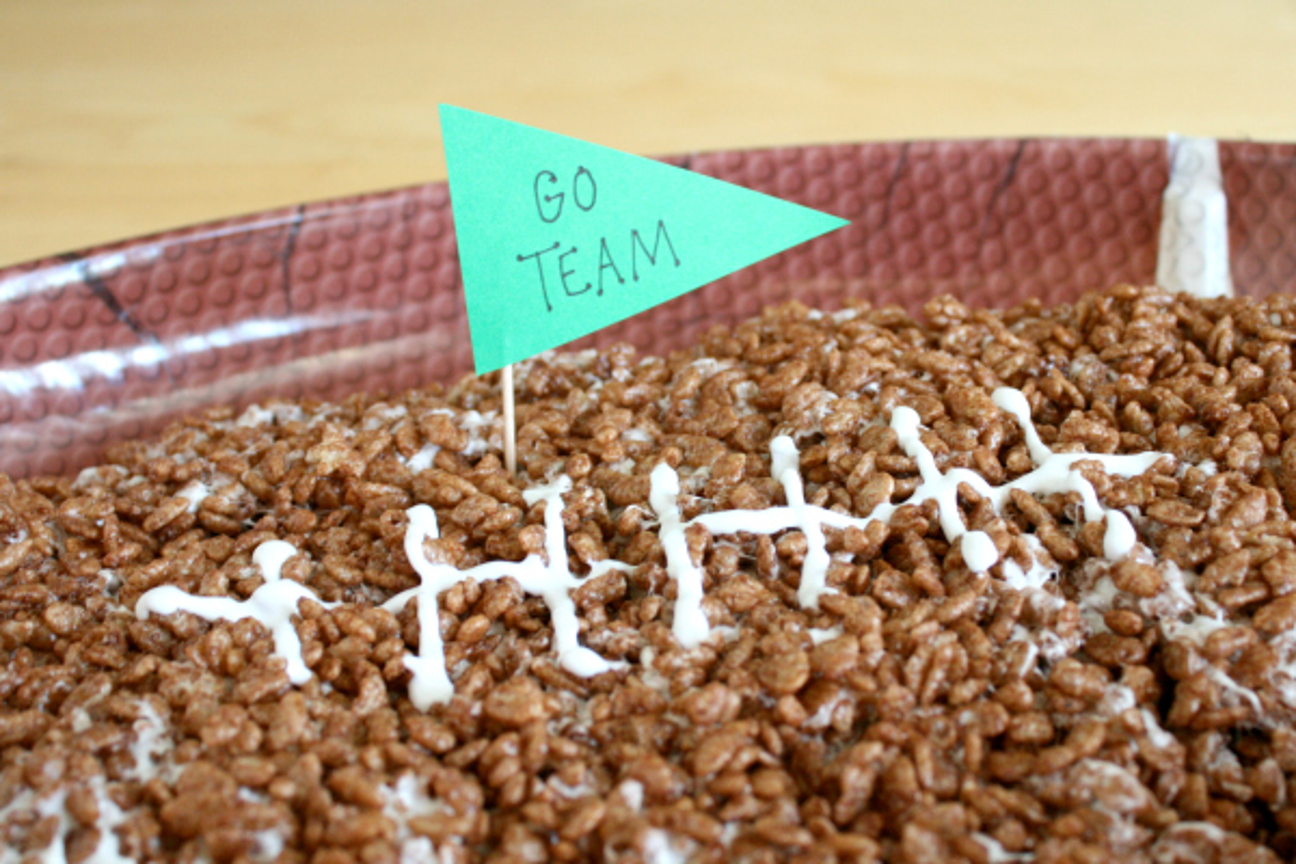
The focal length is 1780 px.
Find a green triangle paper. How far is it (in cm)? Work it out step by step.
Position in the image: (588, 232)
Opposite edges: (459, 232), (847, 223)
Size in the image = sqrt((847 - 459)**2 + (232 - 223)**2) = 388 px
Real size ~ 6.1 cm
Distance from the camera = focal length * real size / size in the image = 1780 * 6.1 / 388 = 28.0 cm
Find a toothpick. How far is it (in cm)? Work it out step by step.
Position in the image: (508, 424)
Opposite edges: (506, 366), (513, 476)
Size in the image = sqrt((513 - 506)**2 + (476 - 366)**2) = 110 px
Real size ~ 1.8 cm
Distance from the camera = focal length * real size / size in the image = 1780 * 1.8 / 110 = 29.1 cm
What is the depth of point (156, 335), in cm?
36.5
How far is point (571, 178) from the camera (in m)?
0.28
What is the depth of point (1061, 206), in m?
0.39
